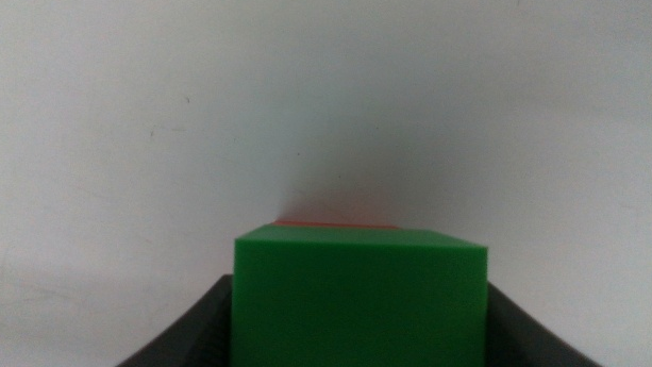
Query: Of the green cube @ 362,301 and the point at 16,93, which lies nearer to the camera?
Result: the green cube @ 362,301
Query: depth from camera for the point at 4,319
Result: 7.5 inches
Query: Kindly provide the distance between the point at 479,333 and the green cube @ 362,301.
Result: 1.0 inches
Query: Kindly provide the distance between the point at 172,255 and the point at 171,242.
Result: 0.2 inches
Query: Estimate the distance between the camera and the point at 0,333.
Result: 7.5 inches
